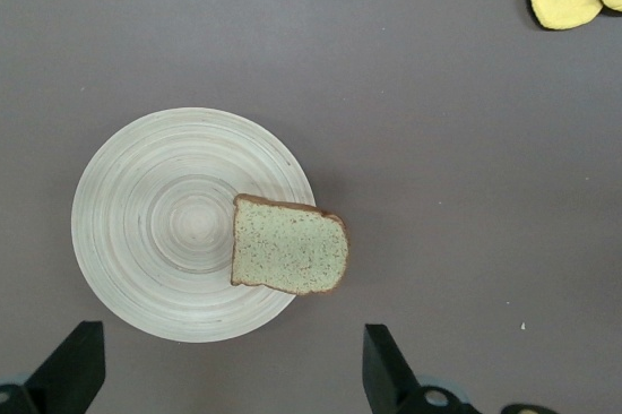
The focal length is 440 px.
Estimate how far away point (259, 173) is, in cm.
53.5
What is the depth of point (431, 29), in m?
0.531
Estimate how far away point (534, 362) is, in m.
0.622
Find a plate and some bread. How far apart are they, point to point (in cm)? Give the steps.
Plate: at (158, 189), depth ≈ 54.3 cm
Bread: at (291, 246), depth ≈ 52.2 cm
Offset in the image plane ≈ 17.5 cm
Depth offset = 54.3 - 52.2 = 2.1 cm
Total distance = √(offset in the image plane² + depth offset²) = √(17.5² + 2.1²) = 17.6 cm
